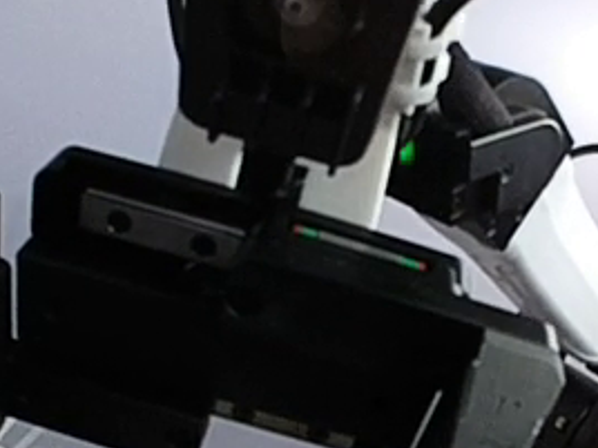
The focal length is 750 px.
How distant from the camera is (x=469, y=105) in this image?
0.823ft

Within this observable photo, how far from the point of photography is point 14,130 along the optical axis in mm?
703

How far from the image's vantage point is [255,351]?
16.6 cm

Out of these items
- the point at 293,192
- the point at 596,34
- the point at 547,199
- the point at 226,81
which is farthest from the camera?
the point at 596,34

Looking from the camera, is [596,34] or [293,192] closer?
[293,192]

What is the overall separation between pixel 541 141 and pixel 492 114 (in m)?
0.024

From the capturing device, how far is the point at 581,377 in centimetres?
41.9

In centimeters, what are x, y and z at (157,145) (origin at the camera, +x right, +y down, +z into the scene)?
(-13.1, -7.4, 69.3)

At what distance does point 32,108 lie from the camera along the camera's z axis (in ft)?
2.299

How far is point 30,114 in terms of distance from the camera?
0.701 m

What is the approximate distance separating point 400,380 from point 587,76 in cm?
58.5

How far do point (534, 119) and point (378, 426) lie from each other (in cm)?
14.3

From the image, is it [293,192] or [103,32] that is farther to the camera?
[103,32]

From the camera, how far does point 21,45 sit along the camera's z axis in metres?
0.700

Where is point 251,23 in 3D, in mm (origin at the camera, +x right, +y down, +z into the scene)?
(-8, -32, 116)

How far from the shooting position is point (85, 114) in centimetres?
69.7

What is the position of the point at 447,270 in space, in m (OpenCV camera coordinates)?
(0.033, 0.010, 0.163)

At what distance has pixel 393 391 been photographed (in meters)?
0.161

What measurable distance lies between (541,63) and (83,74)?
42.5 centimetres

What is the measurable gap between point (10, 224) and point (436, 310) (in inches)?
25.37

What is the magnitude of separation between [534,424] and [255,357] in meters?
0.065

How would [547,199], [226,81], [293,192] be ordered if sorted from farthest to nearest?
1. [547,199]
2. [293,192]
3. [226,81]
